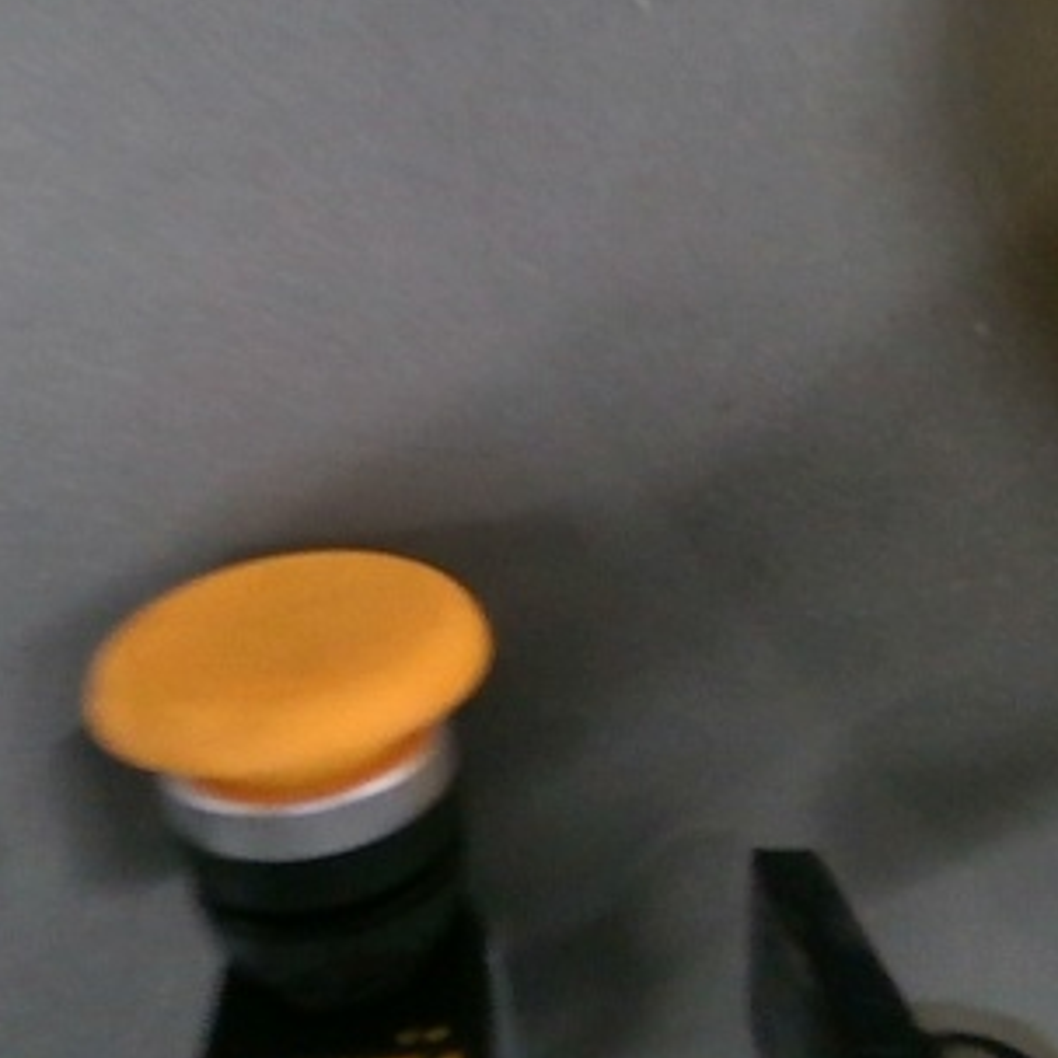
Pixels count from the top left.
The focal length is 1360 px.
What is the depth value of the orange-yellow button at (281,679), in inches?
4.8 in
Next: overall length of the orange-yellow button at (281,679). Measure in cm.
3.8 cm
